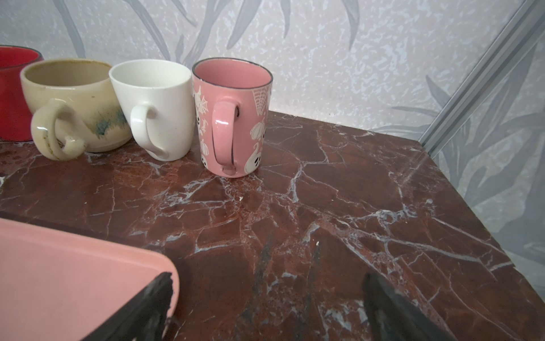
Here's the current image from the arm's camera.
<question>As the gripper's camera sees it, which way, up or down, to aim at the pink mug at column 233, row 118?
a. up b. down</question>
<answer>a. up</answer>
<question>Find the left/right offset of the pink mug at column 233, row 118 relative to the tips of the gripper.
a. right by 3cm b. left by 3cm</question>
<answer>b. left by 3cm</answer>
<question>How far does the hand have to reach forward to get level with the pink mug at column 233, row 118?
a. 10cm b. 20cm</question>
<answer>a. 10cm</answer>
